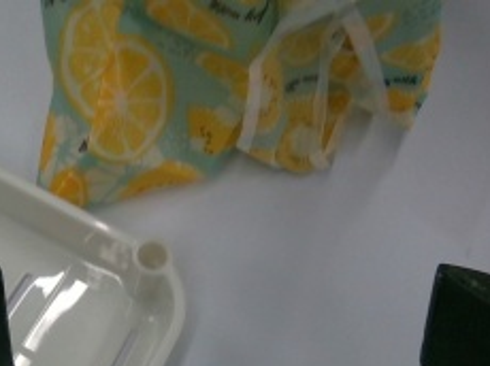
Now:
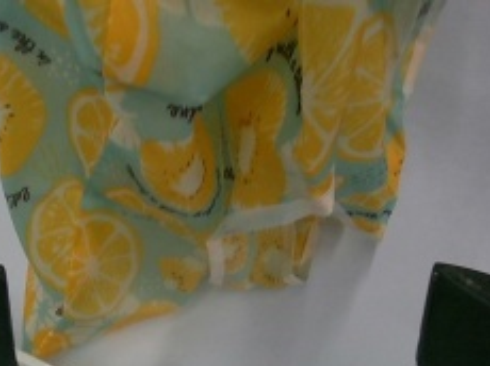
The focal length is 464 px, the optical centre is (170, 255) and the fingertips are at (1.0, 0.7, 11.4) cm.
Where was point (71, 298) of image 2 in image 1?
[97, 132]
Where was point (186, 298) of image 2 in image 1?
[211, 165]
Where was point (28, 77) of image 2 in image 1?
out of view
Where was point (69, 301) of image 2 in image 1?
[95, 134]
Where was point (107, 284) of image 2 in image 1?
[134, 127]
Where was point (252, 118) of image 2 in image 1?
out of view
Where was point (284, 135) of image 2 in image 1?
out of view
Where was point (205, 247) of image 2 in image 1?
[244, 82]
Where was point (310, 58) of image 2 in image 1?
out of view
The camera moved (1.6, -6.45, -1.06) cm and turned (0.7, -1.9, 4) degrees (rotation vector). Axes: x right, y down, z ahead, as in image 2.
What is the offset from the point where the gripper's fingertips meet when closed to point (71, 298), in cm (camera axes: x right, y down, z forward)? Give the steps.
Same point in image 1: (97, 132)
Lens distortion: small
Corrected for the turn = (97, 132) rotated by (-0.7, 1.9, -4) degrees = (105, 143)
Disparity in y = 143 - 298 = -155 px
Pixels from centre = 143 - 255 = -112 px
Depth = (focal length * move down - pixels from centre * move ahead) / disparity = (464 * (-6.45) - (-112) * (-1.06)) / (-155) = (-2992.8 - 118.72) / (-155) = -3111.52 / (-155) = 20.1 cm
Right of the camera = (x - centre x) * depth / focal length = (71 - 170) * 20.1 / 464 = -4.3 cm
Down from the camera = (y - centre y) * depth / focal length = (298 - 255) * 20.1 / 464 = 1.9 cm
Offset = (right, down, depth) - fingertips = (-4.3, 1.9, 20.1) - (1.0, 0.7, 11.4) = (-5.3, 1.2, 8.7) cm
If I closed now, would that point be between the fingertips? no
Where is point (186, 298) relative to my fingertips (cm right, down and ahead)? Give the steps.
Same point in image 1: (211, 165)
Lens distortion: small
Corrected for the turn = (211, 165) rotated by (-0.7, 1.9, -4) degrees = (220, 167)
Disparity in y = 167 - 298 = -131 px
Pixels from centre = 167 - 255 = -88 px
Depth = (focal length * move down - pixels from centre * move ahead) / disparity = (464 * (-6.45) - (-88) * (-1.06)) / (-131) = (-2992.8 - 93.28) / (-131) = -3086.08 / (-131) = 23.6 cm
Right of the camera = (x - centre x) * depth / focal length = (186 - 170) * 23.6 / 464 = 0.8 cm
Down from the camera = (y - centre y) * depth / focal length = (298 - 255) * 23.6 / 464 = 2.2 cm
Offset = (right, down, depth) - fingertips = (0.8, 2.2, 23.6) - (1.0, 0.7, 11.4) = (-0.2, 1.5, 12.2) cm
If I closed now, would that point be between the fingertips? no
